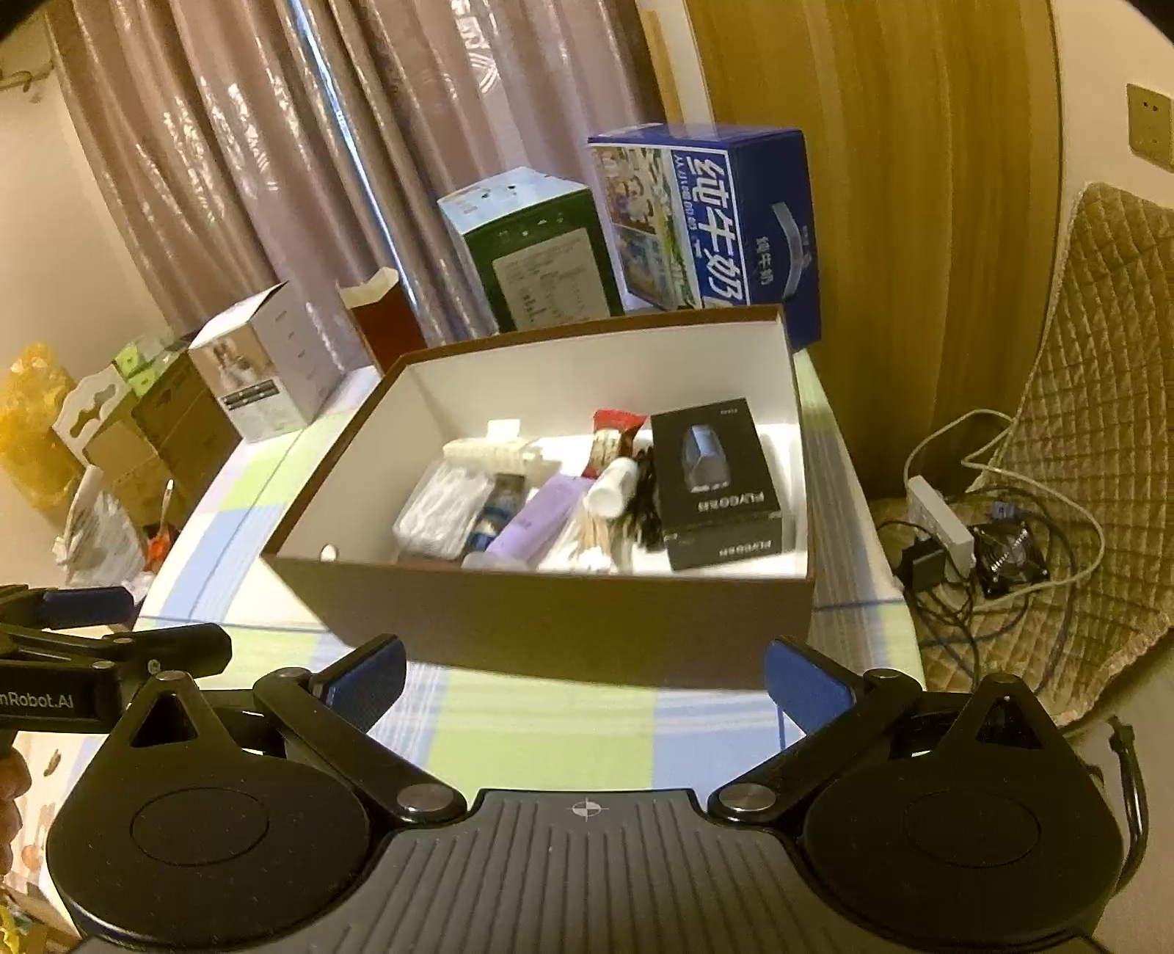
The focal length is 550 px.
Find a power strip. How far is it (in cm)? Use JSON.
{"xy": [927, 505], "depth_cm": 62.6}
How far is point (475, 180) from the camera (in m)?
1.25
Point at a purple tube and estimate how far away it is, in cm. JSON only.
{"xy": [536, 525], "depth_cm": 42.7}
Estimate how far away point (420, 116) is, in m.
1.10
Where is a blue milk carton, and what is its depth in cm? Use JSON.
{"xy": [711, 216], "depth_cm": 44.4}
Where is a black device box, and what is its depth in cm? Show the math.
Position in the image: (715, 488)
Edge pixels: (658, 494), (770, 473)
Span in pixels = sqrt((770 - 658)**2 + (494 - 473)**2) = 114 px
Actual span ~ 7.8 cm
Depth = focal length * actual span / span in pixels = 550 * 7.8 / 114 = 37.6 cm
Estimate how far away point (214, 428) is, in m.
1.24
